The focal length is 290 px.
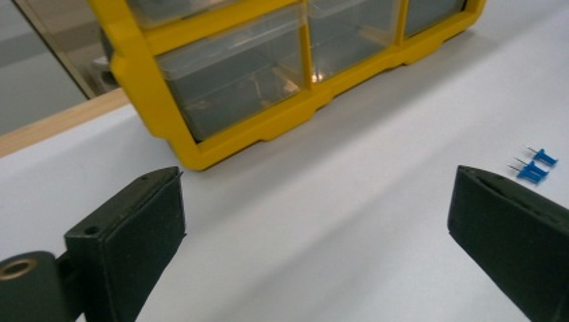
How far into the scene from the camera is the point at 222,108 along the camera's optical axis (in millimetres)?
243

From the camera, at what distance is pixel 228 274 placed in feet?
0.63

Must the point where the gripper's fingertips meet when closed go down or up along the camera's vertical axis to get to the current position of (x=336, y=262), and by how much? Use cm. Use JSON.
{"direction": "down", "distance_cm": 5.8}

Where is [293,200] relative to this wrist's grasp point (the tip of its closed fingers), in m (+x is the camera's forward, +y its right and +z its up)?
(0.112, -0.003, -0.023)

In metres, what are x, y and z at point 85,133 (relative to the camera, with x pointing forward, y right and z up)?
(0.325, -0.225, 0.031)

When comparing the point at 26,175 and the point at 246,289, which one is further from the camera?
the point at 26,175

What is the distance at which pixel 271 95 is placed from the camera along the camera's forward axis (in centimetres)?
26.3

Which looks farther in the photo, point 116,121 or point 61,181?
point 116,121

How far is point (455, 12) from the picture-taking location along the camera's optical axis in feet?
1.14

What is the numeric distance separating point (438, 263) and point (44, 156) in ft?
1.24

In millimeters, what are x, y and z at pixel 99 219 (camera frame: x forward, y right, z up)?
(63, -40, -13)

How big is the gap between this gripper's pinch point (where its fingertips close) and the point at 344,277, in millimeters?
97

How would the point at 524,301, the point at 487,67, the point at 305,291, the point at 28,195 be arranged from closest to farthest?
the point at 524,301 → the point at 305,291 → the point at 28,195 → the point at 487,67

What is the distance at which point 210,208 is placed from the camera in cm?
23.1

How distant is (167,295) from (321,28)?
9.27 inches

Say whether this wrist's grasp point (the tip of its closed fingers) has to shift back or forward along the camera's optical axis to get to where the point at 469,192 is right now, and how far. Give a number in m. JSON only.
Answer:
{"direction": "back", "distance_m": 0.032}

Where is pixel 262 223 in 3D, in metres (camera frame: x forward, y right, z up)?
(0.215, -0.017, -0.046)

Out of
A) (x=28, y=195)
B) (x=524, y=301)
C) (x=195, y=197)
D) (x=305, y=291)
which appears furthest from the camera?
(x=28, y=195)

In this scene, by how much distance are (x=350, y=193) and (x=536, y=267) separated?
0.520ft

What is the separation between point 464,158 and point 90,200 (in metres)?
0.32

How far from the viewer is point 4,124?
1.15 meters

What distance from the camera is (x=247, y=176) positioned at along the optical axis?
24.8 centimetres

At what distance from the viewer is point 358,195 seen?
221mm

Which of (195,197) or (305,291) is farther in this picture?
(195,197)

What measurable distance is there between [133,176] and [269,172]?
0.417ft

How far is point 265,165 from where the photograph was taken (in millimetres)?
254

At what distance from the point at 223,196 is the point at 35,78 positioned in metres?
1.32
